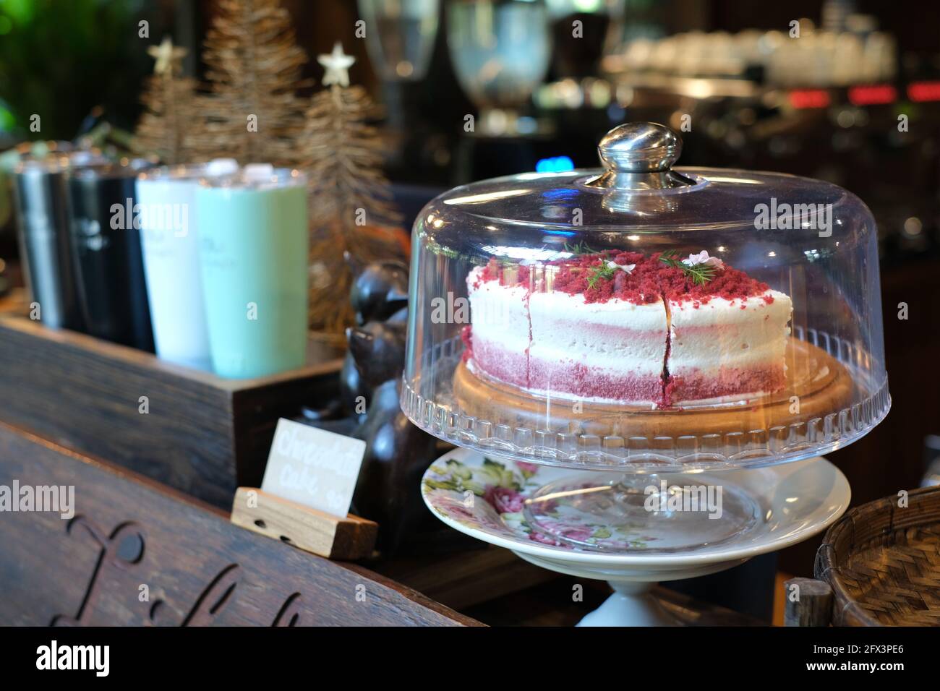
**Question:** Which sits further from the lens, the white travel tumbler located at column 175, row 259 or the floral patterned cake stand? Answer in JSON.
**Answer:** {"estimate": "white travel tumbler"}

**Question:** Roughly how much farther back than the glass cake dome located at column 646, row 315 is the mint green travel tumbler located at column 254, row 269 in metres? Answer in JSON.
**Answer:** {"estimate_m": 0.21}

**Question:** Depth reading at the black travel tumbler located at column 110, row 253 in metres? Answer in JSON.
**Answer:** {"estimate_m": 1.42}

